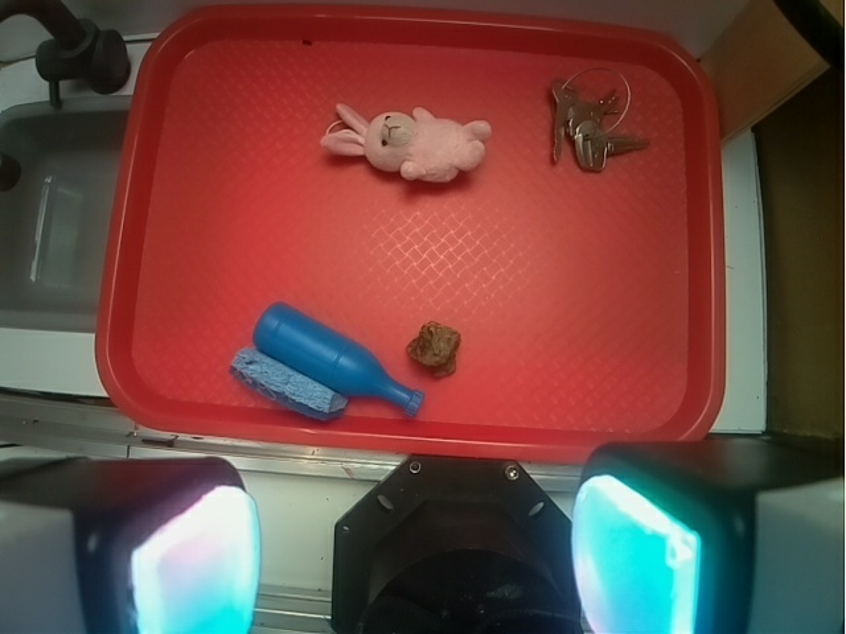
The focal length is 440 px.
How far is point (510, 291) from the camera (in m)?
0.29
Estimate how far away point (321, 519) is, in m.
0.28
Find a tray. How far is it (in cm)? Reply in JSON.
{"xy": [582, 345], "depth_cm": 29.1}
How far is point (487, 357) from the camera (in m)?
0.29
